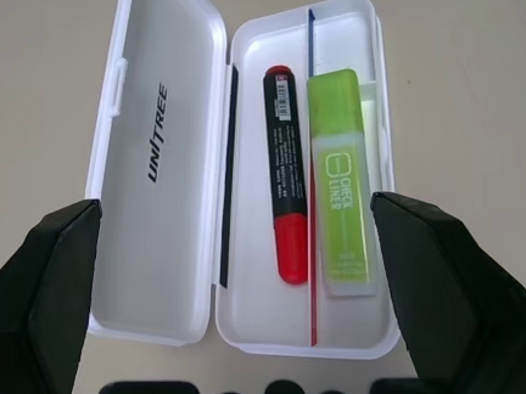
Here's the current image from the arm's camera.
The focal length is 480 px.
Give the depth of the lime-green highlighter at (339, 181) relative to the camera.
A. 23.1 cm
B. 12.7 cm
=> A
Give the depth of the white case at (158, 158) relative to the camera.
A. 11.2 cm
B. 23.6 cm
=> B
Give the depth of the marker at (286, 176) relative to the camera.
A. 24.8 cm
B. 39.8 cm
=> A
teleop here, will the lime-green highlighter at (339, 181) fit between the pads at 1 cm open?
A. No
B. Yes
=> A
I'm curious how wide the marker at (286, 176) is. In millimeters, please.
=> 17 mm.
